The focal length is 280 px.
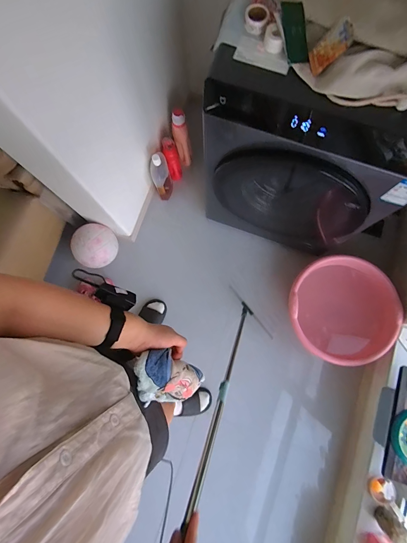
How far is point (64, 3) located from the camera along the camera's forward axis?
510 mm

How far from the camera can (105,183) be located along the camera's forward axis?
3.509ft

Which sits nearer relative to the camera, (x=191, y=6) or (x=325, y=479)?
(x=191, y=6)

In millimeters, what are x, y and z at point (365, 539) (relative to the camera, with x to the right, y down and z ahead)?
(604, 997, 1033)

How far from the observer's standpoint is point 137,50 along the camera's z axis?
834 millimetres

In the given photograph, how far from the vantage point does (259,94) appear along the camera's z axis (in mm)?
633

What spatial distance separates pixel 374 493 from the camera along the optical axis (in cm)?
105.6

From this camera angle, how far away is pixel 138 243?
58.96 inches

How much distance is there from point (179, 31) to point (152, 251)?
3.508 ft

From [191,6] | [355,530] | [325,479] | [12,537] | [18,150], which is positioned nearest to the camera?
[12,537]

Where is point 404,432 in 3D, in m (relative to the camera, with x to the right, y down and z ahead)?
(0.672, 0.539, 0.928)

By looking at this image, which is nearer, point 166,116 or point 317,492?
point 166,116

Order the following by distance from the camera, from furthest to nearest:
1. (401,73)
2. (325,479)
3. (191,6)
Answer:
(325,479), (191,6), (401,73)

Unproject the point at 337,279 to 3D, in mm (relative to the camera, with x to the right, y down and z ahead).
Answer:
(649, 39, 1342)

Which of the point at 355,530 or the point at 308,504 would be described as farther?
the point at 308,504

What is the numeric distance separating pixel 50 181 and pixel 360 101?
0.95m

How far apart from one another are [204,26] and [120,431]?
1.70 meters

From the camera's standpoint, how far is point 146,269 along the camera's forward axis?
1.52 meters

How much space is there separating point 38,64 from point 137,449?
76.1 centimetres

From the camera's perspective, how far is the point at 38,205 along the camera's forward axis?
40.77 inches

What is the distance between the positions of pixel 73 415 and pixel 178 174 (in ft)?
4.27

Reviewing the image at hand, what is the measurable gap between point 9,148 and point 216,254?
0.95 m

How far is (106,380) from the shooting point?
0.35 meters
